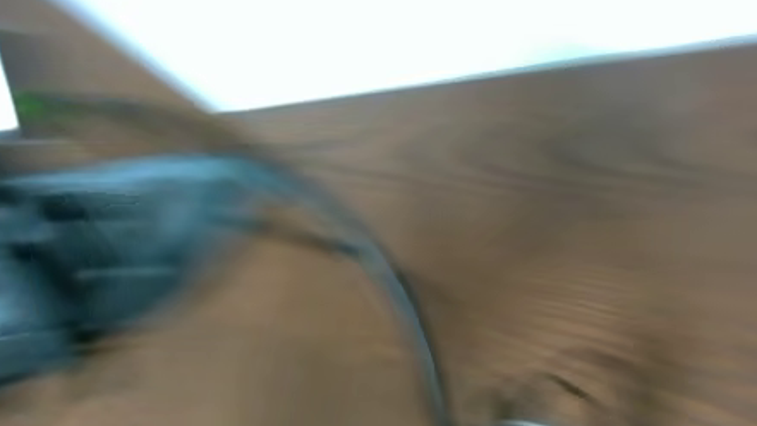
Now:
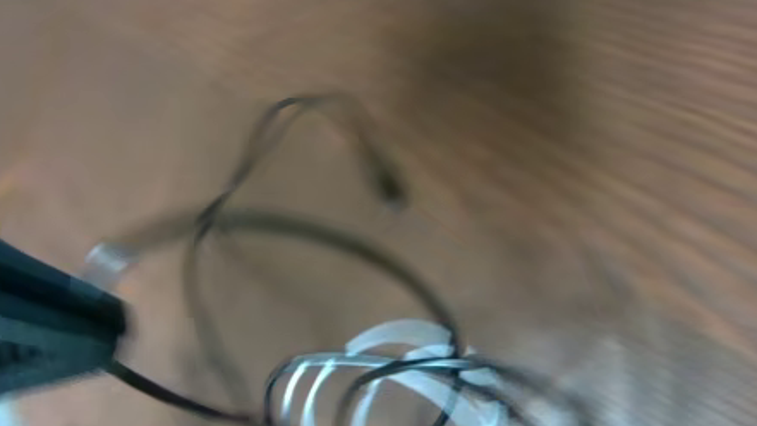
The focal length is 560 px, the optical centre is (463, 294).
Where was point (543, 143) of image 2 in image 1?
[492, 331]
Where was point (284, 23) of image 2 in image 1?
[316, 283]
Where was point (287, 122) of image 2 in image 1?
[321, 344]
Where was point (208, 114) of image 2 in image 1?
[259, 347]
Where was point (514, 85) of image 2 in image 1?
[470, 302]
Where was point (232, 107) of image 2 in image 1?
[278, 340]
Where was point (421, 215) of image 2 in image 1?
[421, 387]
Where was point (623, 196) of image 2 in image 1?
[542, 353]
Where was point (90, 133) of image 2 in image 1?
[153, 375]
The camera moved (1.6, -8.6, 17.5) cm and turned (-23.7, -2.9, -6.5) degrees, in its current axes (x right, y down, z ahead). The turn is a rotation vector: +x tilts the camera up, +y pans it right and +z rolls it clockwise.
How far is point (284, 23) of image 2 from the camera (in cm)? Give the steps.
In image 1: (316, 283)
Lens distortion: small
With the camera's turn undone = (316, 283) rotated by (23.7, 2.9, 6.5) degrees = (349, 20)
Parallax in x = 349 - 284 = 65 px
Pixels from centre = 349 - 463 = -114 px
Depth = (focal length · move right - pixels from centre · move ahead) / parallax = (560 · 1.6 - (-114) · 17.5) / 65 = (896 - (-1995)) / 65 = 2891 / 65 = 44.5 cm
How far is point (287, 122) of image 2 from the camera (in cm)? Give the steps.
In image 1: (321, 344)
Lens distortion: small
With the camera's turn undone = (321, 344) rotated by (23.7, 2.9, 6.5) degrees = (353, 91)
Parallax in x = 353 - 287 = 66 px
Pixels from centre = 353 - 463 = -110 px
Depth = (focal length · move right - pixels from centre · move ahead) / parallax = (560 · 1.6 - (-110) · 17.5) / 66 = (896 - (-1925)) / 66 = 2821 / 66 = 42.7 cm
